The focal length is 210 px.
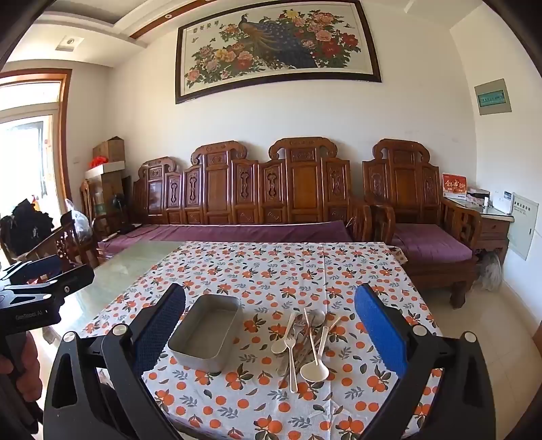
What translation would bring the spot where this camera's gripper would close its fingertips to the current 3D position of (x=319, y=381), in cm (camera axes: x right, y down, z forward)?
(9.3, 25.5, 18.0)

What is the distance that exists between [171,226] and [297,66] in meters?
1.727

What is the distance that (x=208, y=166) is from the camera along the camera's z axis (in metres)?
1.666

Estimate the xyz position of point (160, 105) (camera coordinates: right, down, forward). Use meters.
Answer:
(-1.090, -1.229, 1.608)

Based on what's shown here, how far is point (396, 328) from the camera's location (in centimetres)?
6.9

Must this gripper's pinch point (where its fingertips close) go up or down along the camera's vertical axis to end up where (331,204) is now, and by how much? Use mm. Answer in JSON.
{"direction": "up", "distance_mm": 212}

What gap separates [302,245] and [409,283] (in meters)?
0.485

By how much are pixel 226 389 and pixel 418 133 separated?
193.8 centimetres

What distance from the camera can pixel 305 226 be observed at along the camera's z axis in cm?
144.8

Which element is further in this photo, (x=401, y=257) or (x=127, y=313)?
(x=401, y=257)

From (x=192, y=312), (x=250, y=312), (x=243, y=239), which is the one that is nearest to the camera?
(x=192, y=312)

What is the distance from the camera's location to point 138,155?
182.3cm

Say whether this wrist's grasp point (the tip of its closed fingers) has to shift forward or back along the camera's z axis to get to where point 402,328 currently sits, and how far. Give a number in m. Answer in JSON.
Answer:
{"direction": "back", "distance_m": 0.061}

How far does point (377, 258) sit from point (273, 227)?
0.848 meters

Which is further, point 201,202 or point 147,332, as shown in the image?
point 201,202

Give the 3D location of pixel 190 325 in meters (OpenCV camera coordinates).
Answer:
(-0.197, 0.242, 0.454)

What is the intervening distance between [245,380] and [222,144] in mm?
1647

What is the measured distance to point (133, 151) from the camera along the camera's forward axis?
71.68 inches

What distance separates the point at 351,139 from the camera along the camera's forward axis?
141.8 cm

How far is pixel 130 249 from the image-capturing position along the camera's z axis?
98.6 cm

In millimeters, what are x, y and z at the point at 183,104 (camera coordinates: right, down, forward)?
(-808, -1156, 1573)

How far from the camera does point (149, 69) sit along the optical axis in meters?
1.482

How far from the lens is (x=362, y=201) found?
117.2 cm

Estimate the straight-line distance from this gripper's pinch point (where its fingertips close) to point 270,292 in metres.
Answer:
0.504

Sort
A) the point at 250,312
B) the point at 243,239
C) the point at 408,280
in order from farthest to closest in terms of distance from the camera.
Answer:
the point at 243,239
the point at 408,280
the point at 250,312

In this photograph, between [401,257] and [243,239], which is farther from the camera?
[243,239]

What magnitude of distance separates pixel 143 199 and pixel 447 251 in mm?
2558
